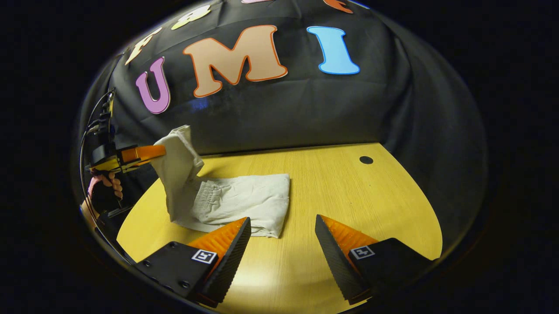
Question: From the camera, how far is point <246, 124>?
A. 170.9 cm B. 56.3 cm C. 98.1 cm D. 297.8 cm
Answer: B. 56.3 cm

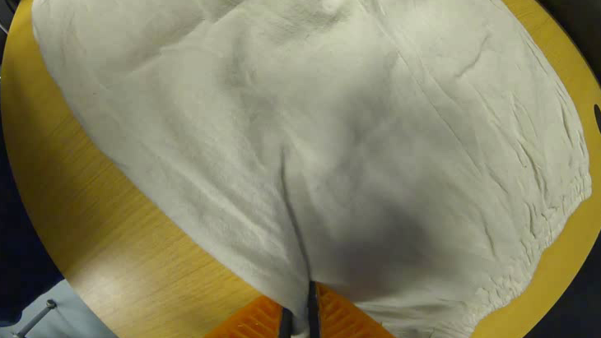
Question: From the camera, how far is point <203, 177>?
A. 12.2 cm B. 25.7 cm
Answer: A. 12.2 cm

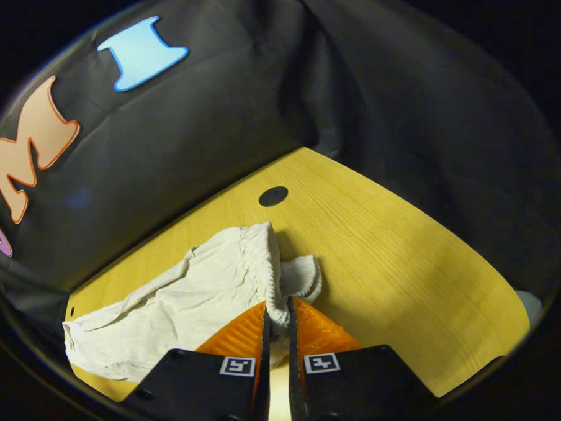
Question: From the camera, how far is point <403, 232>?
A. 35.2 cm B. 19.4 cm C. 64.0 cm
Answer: B. 19.4 cm

